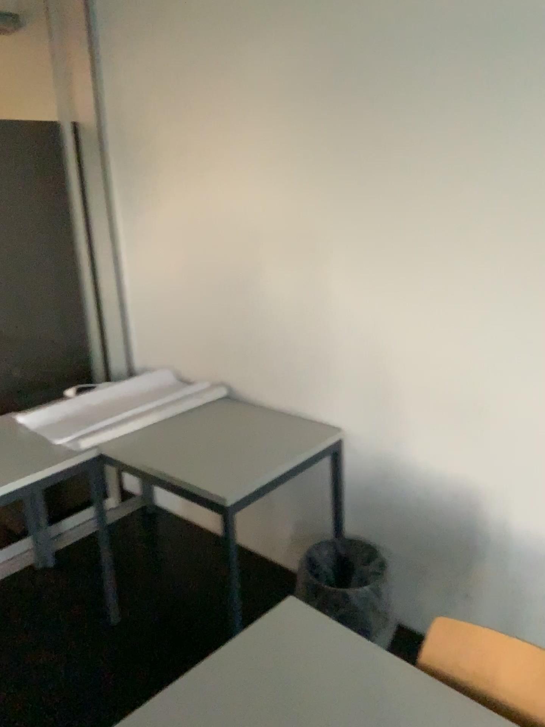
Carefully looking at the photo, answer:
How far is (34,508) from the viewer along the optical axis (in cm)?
258

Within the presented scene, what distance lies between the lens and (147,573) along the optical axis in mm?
2592

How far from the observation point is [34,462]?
81.1 inches

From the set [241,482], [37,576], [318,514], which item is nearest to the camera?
[241,482]

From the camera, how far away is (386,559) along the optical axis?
87.2 inches

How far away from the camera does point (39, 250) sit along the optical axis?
277 cm

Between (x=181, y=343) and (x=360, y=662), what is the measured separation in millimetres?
1784

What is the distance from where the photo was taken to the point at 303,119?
200cm

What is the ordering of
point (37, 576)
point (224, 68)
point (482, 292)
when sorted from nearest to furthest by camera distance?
1. point (482, 292)
2. point (224, 68)
3. point (37, 576)

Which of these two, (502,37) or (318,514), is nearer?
(502,37)

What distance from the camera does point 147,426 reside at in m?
2.25

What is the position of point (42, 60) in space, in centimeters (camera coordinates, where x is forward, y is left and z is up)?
(290, 109, 141)

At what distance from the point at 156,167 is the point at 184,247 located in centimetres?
35

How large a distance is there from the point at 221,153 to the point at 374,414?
112cm

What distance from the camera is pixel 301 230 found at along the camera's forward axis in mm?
2121

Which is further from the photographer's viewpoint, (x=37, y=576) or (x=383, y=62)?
(x=37, y=576)

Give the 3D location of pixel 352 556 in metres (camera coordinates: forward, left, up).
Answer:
(2.24, -0.30, -0.74)

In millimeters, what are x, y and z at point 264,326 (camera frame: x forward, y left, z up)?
(2352, 28, 112)

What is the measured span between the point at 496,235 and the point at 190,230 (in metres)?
1.28

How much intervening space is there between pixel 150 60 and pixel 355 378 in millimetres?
1494

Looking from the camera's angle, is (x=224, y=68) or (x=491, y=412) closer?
(x=491, y=412)

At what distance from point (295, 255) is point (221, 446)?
2.35ft

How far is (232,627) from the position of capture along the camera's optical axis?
2.14m
